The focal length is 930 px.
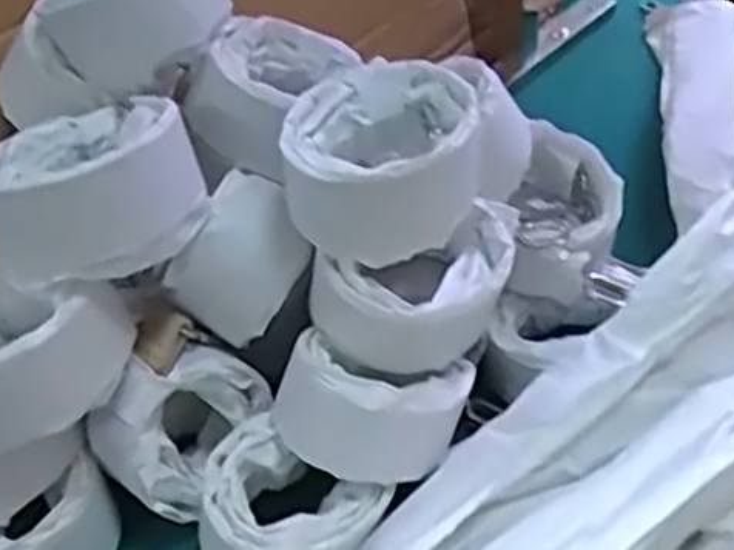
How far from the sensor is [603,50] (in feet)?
2.766

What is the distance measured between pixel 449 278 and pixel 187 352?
0.455ft

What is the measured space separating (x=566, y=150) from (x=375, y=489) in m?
0.244

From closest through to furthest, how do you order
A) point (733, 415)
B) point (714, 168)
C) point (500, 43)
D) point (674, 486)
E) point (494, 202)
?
point (674, 486) < point (733, 415) < point (494, 202) < point (714, 168) < point (500, 43)

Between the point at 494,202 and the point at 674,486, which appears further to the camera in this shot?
the point at 494,202

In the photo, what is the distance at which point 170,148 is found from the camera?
434 mm

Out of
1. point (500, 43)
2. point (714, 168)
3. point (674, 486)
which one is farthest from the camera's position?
point (500, 43)

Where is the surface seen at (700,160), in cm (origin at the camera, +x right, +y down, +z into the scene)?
(21.9, -7.5, 60.2)

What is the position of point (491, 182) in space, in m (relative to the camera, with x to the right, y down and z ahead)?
(0.069, -0.051, 0.513)

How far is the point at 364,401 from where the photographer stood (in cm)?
43.1

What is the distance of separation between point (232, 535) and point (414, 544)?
8.5 centimetres

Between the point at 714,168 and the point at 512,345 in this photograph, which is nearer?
the point at 512,345

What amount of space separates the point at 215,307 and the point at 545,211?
250 mm

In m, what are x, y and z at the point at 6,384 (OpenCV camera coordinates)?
(-0.154, 0.047, 0.405)

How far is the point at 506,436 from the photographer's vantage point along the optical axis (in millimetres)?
459

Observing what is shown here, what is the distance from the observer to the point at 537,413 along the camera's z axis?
1.522ft

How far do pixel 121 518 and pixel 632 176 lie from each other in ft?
1.428

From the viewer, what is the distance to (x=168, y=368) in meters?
0.461

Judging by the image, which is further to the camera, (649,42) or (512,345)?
(649,42)

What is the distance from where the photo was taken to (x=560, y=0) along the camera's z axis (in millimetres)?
950

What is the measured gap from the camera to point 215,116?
1.616 ft

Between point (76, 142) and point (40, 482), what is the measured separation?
0.565ft

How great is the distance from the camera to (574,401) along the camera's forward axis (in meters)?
0.464
